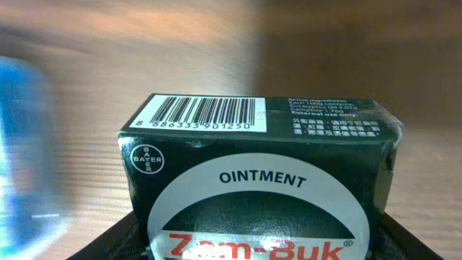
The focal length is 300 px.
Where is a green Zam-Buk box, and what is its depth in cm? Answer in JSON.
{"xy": [259, 172], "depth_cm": 6.3}
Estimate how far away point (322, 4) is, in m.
0.12
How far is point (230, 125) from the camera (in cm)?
6.6
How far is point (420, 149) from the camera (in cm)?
12.6
